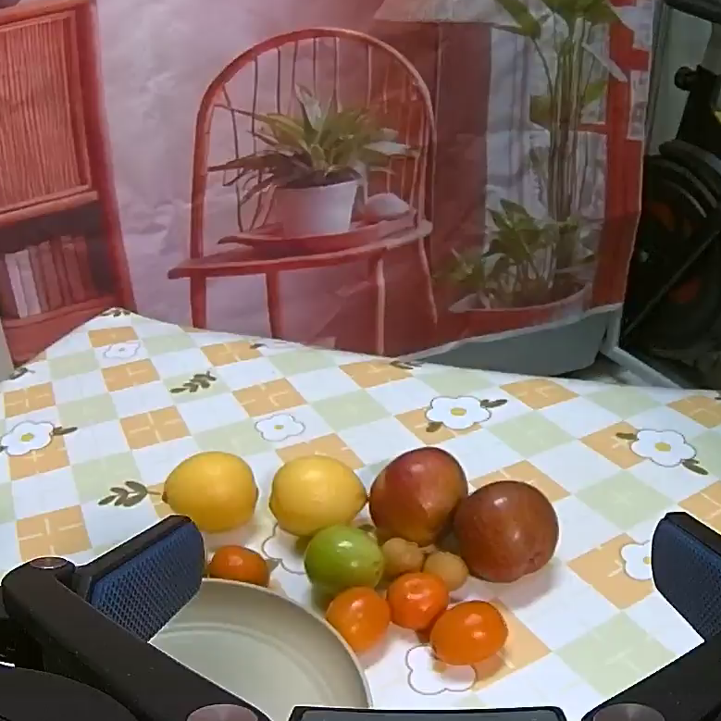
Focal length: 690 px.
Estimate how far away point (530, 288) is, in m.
1.369
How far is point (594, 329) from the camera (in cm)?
150.7
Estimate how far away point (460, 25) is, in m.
1.055
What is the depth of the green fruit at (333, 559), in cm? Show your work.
Actual span ~ 4.7 cm
Edges: (304, 564), (382, 551)
Span in the image = sqrt((382 - 304)**2 + (564 - 551)**2) = 79 px
Distance from the camera = focal length * actual span / span in the image = 690 * 4.7 / 79 = 41.1 cm
